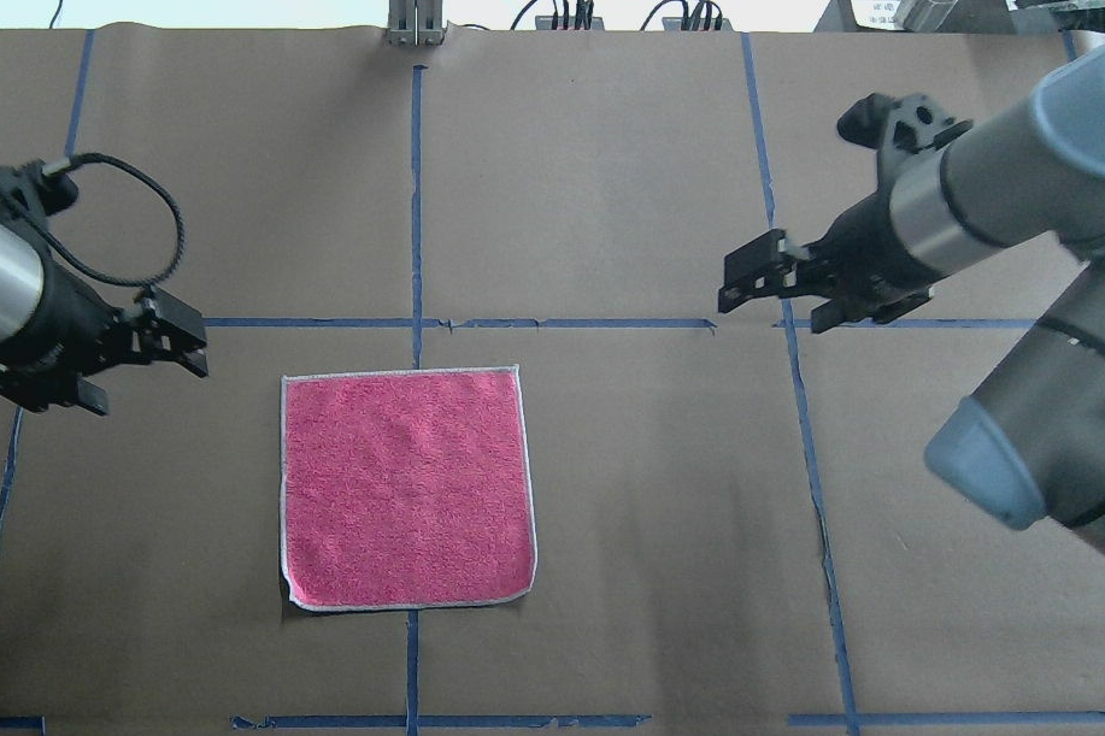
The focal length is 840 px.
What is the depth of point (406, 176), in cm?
96.5
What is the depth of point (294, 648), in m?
0.779
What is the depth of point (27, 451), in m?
0.842
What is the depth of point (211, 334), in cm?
89.2
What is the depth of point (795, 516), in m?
0.825
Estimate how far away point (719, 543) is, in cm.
81.9
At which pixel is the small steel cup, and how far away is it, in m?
(918, 11), 1.079 m
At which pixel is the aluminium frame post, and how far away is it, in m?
(415, 18), 0.992 m
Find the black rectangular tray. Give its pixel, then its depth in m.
(846, 12), 1.110 m
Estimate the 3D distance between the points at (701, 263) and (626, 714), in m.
0.487
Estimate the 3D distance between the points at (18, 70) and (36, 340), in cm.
66.7
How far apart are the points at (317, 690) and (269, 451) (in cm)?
23.8
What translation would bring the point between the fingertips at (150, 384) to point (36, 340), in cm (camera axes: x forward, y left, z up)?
-15.9, 1.7, 2.0
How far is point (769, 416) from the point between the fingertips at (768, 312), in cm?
17.4
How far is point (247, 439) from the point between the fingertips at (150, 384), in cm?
18.0
